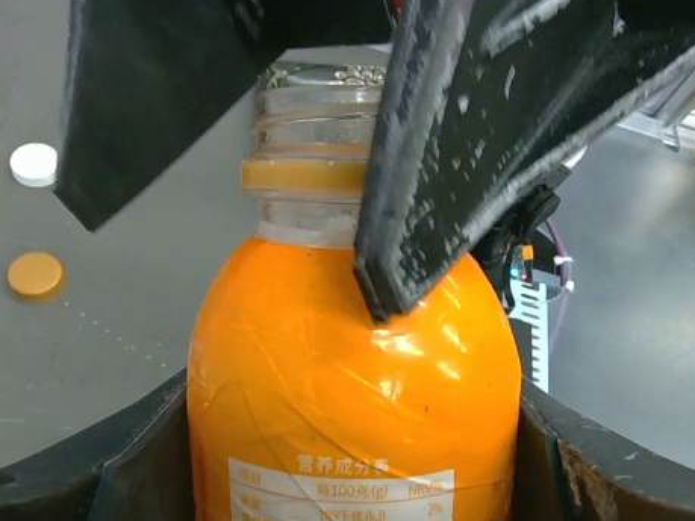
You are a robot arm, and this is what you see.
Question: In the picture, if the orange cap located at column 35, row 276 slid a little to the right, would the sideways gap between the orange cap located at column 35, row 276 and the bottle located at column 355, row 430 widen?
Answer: no

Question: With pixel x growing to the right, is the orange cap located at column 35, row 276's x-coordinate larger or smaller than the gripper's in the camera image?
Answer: smaller

